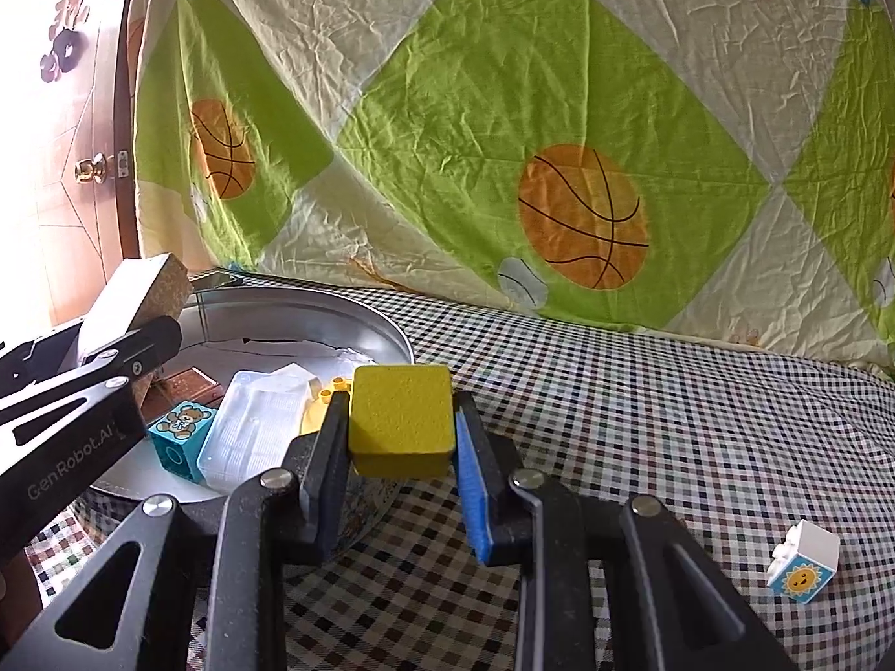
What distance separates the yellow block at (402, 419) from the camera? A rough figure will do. 10cm.
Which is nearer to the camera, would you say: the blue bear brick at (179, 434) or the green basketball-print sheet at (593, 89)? The blue bear brick.
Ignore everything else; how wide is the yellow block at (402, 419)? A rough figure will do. 3cm.
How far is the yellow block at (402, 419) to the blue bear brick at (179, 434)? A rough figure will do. 16cm.
